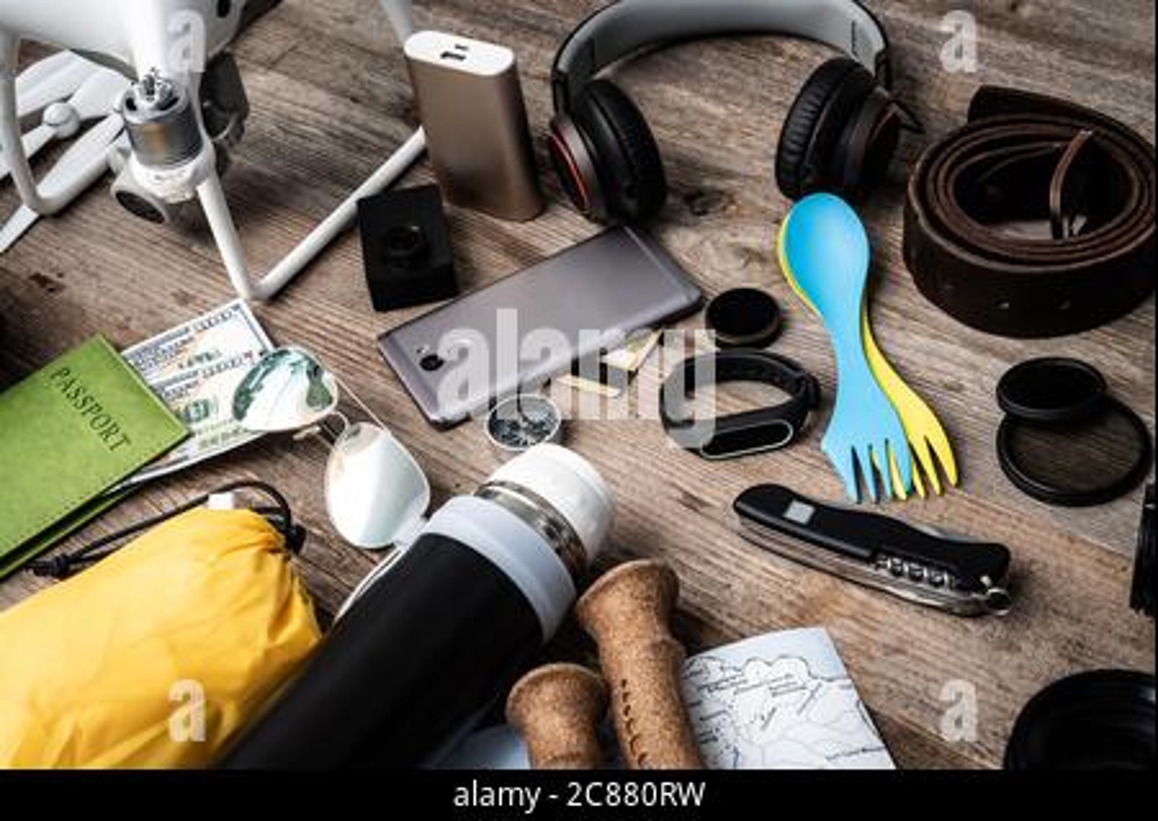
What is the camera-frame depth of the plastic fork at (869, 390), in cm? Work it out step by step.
Edges: (790, 207), (907, 498)
Physical span across the view ≈ 19.9 cm
Span in the image = √((907 - 790)² + (498 - 207)²) = 314 px
Focal length ≈ 1500 px
Distance = focal length · physical span / span in the image = 1500 · 19.9 / 314 = 95.1 cm
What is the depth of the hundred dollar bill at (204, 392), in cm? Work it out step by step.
Edges: (240, 300), (126, 484)
Physical span across the view ≈ 15.5 cm
Span in the image = √((240 - 126)² + (484 - 300)²) = 216 px
Distance = focal length · physical span / span in the image = 1500 · 15.5 / 216 = 107.6 cm
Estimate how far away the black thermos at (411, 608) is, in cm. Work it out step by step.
Edges: (567, 447), (277, 770)
Physical span across the view ≈ 23.5 cm
Span in the image = √((567 - 277)² + (770 - 447)²) = 434 px
Distance = focal length · physical span / span in the image = 1500 · 23.5 / 434 = 81.2 cm
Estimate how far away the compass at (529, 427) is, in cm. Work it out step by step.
Edges: (484, 424), (564, 423)
Physical span across the view ≈ 5.3 cm
Span in the image = √((564 - 484)² + (424 - 423)²) = 80 px
Distance = focal length · physical span / span in the image = 1500 · 5.3 / 80 = 99.4 cm
